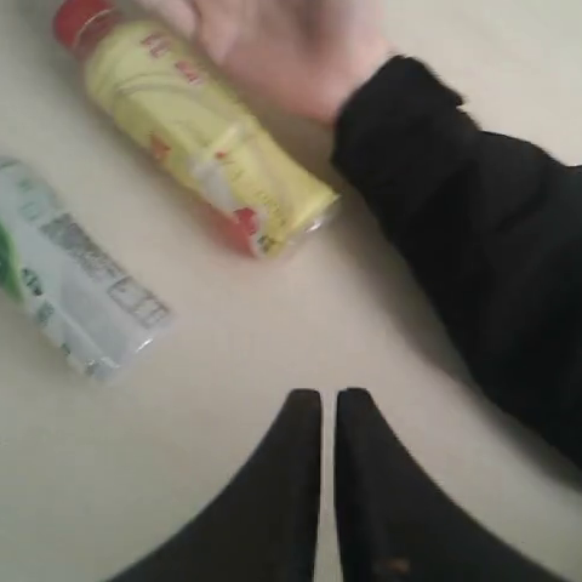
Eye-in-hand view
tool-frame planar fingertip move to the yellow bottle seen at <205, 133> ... left: 68 mm; up: 25 mm
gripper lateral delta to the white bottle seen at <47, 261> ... left: 147 mm
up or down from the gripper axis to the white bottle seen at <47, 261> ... down
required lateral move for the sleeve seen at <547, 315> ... right
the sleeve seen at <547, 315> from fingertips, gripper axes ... right: 122 mm; down: 66 mm; forward: 196 mm
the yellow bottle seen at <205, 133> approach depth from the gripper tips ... 253 mm
